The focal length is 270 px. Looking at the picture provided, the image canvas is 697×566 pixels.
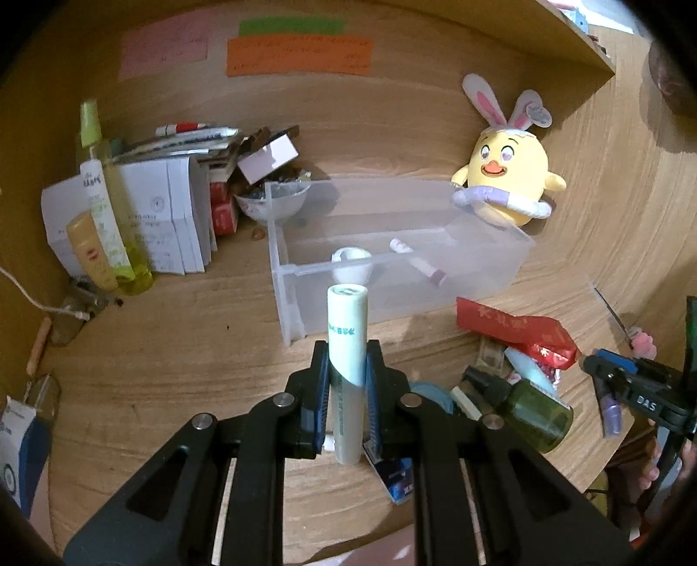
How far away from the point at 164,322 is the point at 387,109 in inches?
16.56

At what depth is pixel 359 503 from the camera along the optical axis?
120 mm

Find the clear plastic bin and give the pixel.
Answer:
(479, 279)

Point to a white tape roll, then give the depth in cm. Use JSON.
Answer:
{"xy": [351, 266], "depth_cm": 17.7}

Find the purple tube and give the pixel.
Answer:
(610, 414)

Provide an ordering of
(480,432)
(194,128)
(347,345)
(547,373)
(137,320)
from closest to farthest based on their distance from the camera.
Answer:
1. (480,432)
2. (347,345)
3. (547,373)
4. (137,320)
5. (194,128)

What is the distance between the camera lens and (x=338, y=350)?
10.2cm

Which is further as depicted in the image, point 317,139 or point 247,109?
point 317,139

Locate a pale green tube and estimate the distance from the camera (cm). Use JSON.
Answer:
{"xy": [347, 322], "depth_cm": 10.1}

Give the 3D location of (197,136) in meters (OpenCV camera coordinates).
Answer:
(-0.167, -0.161, 0.230)

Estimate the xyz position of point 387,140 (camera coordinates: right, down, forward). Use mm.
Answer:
(64, -233, 395)

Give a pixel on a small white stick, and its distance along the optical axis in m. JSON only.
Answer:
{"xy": [418, 261], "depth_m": 0.196}

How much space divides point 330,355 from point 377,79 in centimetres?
40.6

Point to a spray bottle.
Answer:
[103, 192]

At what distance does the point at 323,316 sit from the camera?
0.21 m

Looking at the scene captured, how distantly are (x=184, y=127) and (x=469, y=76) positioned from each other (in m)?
0.46

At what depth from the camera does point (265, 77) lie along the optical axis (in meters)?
0.28

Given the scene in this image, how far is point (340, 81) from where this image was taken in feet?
1.03

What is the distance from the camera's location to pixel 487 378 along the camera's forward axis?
6.42 inches

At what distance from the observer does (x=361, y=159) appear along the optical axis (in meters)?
0.41

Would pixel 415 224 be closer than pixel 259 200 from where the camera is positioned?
No

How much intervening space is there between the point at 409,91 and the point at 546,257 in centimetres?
35.4

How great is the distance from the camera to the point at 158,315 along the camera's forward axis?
0.718ft
